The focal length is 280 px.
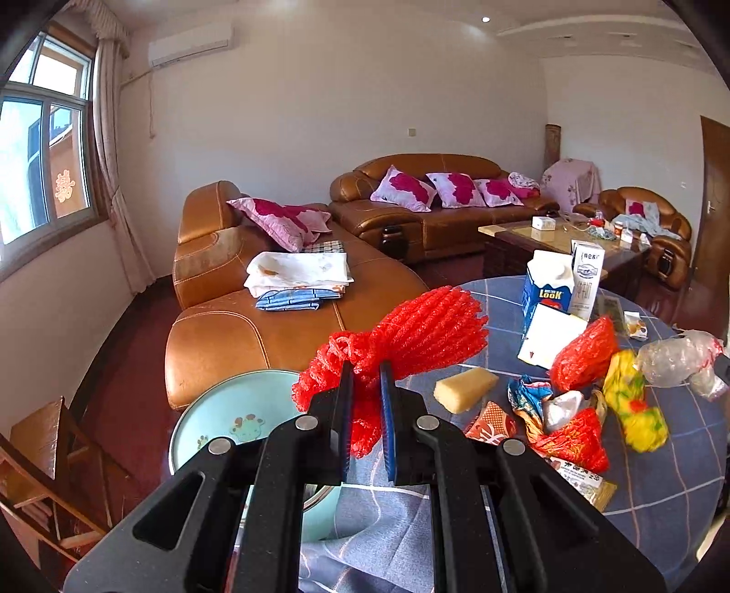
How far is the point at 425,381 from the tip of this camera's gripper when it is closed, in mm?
199

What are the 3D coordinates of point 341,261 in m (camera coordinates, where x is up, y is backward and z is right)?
(0.156, -1.144, -0.100)

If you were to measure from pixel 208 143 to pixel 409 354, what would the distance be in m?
2.650

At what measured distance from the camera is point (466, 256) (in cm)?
222.9

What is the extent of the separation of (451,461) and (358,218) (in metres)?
1.903

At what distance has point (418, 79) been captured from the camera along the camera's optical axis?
2.293m

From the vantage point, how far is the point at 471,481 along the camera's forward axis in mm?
51

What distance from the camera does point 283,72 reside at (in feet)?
6.073

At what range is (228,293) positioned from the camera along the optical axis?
3.556ft

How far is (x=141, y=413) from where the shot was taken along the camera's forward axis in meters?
0.974

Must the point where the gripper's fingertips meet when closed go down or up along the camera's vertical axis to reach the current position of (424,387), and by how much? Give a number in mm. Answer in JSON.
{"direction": "down", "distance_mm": 63}

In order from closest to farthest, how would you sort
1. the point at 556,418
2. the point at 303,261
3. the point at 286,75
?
the point at 556,418 → the point at 303,261 → the point at 286,75

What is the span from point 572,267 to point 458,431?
426mm

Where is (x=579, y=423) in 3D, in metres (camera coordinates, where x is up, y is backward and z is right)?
(-0.110, -0.178, 0.190)

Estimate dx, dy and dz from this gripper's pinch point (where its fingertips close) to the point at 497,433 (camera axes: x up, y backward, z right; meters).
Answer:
(-0.088, -0.087, 0.121)

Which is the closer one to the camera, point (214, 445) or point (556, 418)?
point (214, 445)

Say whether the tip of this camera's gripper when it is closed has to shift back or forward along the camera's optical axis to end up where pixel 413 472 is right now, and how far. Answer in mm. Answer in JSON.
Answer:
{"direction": "back", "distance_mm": 68}

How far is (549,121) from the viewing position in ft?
10.201

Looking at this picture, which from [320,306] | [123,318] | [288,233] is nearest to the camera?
[320,306]

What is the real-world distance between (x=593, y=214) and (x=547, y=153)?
1.837 meters

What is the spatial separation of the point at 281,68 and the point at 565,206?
11.674 ft

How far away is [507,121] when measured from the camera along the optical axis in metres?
2.867

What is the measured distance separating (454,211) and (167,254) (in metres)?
2.589

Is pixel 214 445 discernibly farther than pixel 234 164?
No

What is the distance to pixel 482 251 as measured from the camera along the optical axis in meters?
2.258

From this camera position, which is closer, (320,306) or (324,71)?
(320,306)

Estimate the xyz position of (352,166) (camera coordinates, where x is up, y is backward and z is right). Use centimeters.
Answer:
(128.6, -251.3, -12.8)
